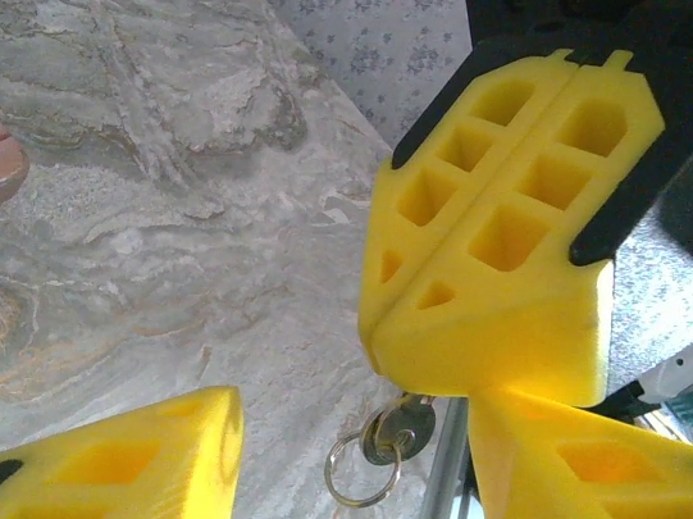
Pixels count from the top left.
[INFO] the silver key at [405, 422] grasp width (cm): 1.6
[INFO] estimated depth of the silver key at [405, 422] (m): 0.097
